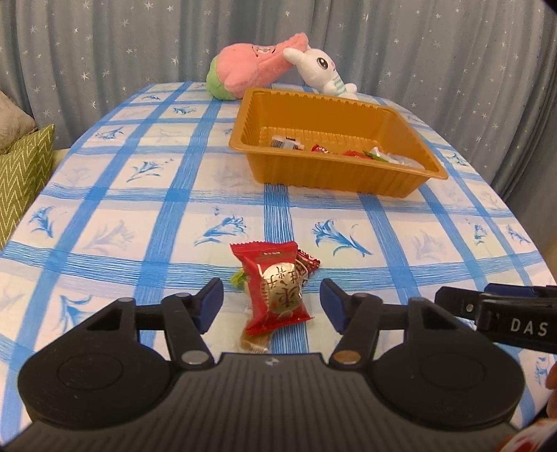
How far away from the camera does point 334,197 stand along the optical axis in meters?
0.311

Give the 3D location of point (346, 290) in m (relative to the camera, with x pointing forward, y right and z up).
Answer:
(0.216, 0.066, -0.063)

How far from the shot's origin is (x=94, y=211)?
0.827ft

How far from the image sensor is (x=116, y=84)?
2.204 ft

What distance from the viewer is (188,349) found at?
62 millimetres

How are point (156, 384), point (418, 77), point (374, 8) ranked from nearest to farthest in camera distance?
1. point (156, 384)
2. point (374, 8)
3. point (418, 77)

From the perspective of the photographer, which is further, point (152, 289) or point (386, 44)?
point (386, 44)

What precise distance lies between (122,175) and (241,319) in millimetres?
252

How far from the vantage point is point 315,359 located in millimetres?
59

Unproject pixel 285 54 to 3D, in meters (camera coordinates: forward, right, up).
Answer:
(0.453, 0.029, 0.337)

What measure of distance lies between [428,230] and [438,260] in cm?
4.8

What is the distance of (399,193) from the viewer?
31.8 centimetres

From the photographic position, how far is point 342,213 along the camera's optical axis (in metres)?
0.290

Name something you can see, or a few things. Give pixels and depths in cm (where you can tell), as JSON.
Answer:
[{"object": "green scrap", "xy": [238, 278]}, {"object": "orange plastic tray", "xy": [334, 173], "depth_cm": 29.2}, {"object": "red snack packet", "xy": [276, 290], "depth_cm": 15.6}, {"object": "smaller dark-red wrapped sweet", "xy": [306, 264], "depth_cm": 22.0}, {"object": "white rabbit", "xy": [320, 70], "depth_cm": 46.1}, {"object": "blue-checked table", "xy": [146, 216], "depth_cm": 25.8}]

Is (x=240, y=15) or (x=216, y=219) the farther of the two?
(x=240, y=15)

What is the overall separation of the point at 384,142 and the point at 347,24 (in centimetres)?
48.0

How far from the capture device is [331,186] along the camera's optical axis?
31.5 centimetres

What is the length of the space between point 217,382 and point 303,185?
281 mm
